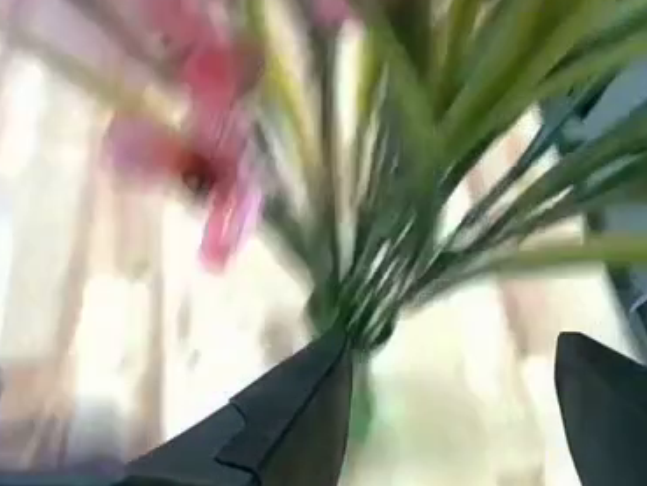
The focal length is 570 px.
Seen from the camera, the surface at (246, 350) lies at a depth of 34.7 centimetres.
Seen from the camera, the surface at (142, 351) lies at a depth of 34.0 centimetres.
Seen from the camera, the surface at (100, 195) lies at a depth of 39.6 centimetres.
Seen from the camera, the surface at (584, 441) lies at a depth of 8.5 centimetres.
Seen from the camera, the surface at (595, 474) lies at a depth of 8.2 centimetres.
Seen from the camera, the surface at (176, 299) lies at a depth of 36.1 centimetres.
